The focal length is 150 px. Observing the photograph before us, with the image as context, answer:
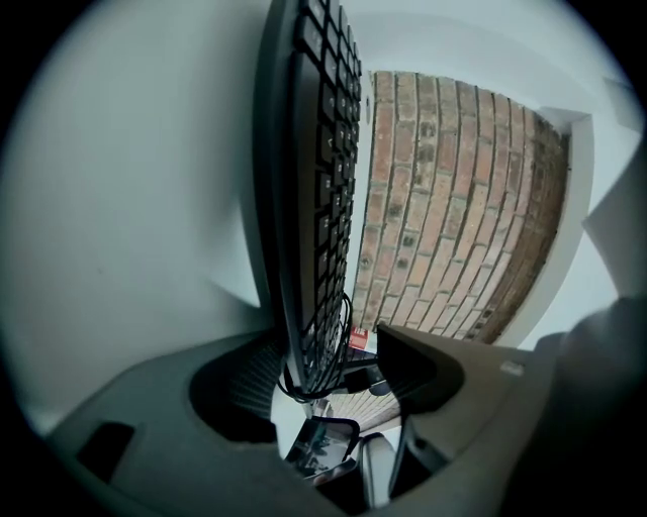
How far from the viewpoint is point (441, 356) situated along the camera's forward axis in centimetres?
3.8

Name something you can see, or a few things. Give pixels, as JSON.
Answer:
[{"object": "keyboard", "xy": [315, 202]}]

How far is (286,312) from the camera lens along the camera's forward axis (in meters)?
0.060

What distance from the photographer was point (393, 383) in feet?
0.204

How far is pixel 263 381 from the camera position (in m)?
0.059

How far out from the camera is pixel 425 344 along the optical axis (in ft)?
0.156
